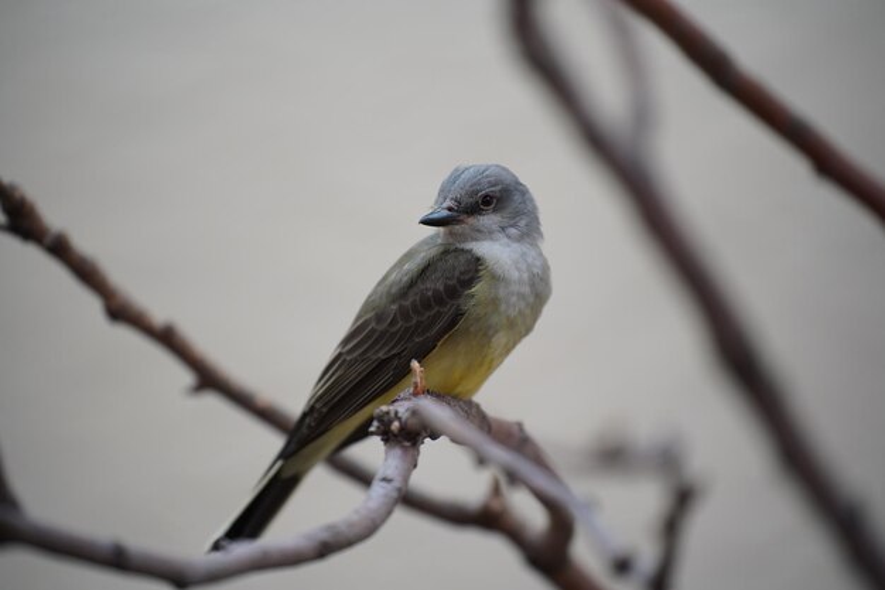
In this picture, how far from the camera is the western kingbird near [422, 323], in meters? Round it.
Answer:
0.54
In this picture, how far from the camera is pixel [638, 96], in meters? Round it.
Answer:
0.42
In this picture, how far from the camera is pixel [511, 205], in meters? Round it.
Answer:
0.53
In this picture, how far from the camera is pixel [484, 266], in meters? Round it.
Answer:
0.54
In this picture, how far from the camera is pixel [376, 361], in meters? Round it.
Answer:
0.54
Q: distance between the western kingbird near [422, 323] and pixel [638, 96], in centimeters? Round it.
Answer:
15
